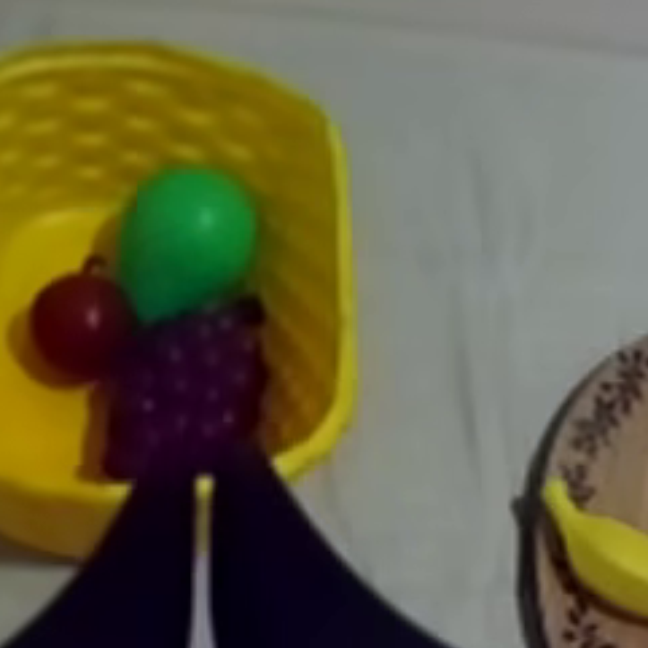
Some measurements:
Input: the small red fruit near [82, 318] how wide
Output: 0.047 m
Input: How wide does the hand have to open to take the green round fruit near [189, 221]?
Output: 0.067 m
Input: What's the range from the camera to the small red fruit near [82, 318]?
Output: 0.471 m
